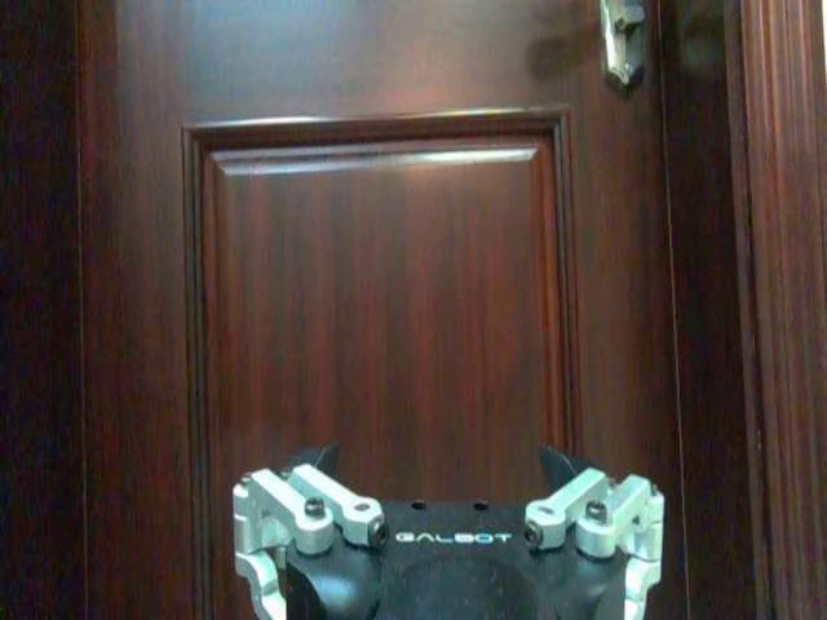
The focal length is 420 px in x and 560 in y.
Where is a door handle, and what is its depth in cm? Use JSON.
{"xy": [627, 41], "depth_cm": 48.4}
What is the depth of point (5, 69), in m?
0.388
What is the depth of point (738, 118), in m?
0.396
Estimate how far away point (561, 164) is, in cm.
49.0
